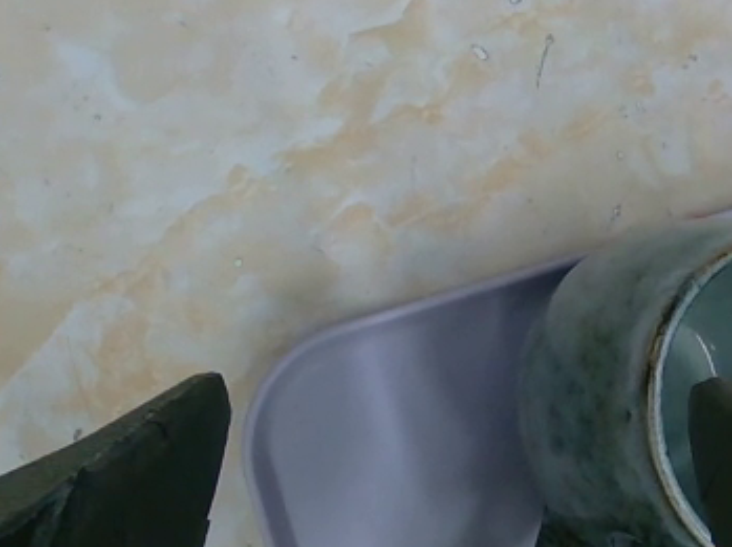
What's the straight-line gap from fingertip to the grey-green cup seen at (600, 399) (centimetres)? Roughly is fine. 5 cm.
